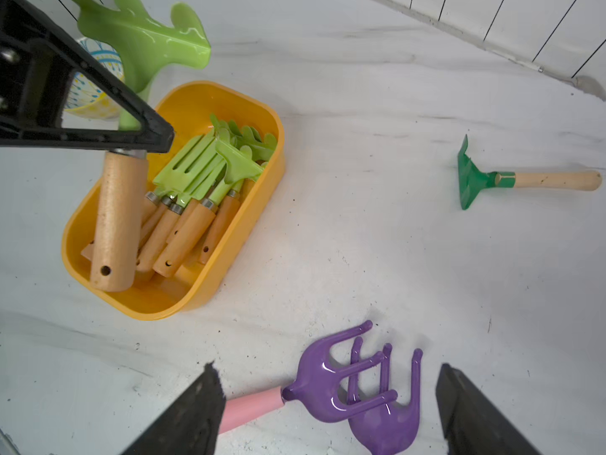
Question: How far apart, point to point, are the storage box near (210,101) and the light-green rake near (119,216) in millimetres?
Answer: 211 millimetres.

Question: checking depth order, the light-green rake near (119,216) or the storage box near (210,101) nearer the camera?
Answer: The light-green rake.

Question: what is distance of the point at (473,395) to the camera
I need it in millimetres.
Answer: 74 millimetres.

